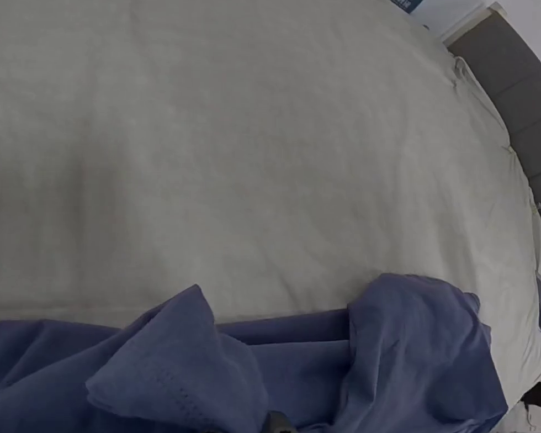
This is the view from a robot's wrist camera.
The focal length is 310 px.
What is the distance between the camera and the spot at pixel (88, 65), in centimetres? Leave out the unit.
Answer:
19.3
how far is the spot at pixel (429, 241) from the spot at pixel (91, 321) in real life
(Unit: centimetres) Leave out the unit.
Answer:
34.4
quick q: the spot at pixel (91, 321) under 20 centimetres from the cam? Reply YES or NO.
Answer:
YES
